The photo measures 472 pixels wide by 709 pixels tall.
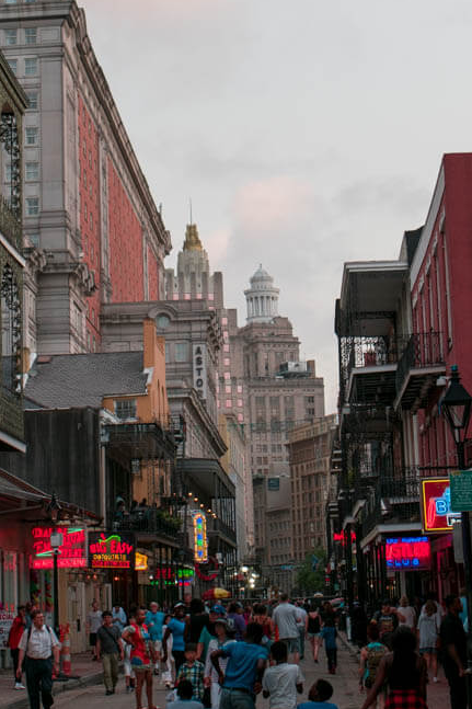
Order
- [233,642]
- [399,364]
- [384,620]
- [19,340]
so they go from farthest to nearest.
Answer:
[399,364] → [19,340] → [384,620] → [233,642]

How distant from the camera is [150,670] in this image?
890 inches

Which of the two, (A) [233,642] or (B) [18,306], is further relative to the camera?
(B) [18,306]

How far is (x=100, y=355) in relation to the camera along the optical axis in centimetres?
6646

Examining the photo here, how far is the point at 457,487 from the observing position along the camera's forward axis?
15.6 m

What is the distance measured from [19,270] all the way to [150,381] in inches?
1222

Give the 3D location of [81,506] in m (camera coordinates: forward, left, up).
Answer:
(47.65, 5.07, -4.99)

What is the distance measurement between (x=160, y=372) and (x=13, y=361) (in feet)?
116

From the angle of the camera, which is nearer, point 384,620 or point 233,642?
point 233,642

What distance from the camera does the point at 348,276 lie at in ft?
146

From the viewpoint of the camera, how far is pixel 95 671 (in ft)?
116

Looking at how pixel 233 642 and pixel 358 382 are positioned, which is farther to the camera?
pixel 358 382

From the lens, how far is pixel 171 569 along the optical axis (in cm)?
6731

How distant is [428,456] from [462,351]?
794 cm

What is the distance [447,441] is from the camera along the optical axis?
36412 millimetres

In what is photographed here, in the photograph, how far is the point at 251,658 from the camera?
12.8 meters

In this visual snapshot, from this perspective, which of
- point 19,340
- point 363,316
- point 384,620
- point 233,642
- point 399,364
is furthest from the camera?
point 363,316

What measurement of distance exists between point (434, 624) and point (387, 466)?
2740cm

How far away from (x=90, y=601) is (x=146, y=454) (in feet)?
28.6

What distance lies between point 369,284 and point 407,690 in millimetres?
35292

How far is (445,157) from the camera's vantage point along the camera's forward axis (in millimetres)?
33196

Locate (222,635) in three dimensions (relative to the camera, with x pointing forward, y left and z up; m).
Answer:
(16.10, 0.15, -3.08)

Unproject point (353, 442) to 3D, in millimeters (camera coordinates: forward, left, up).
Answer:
(53954, -4330, -3233)
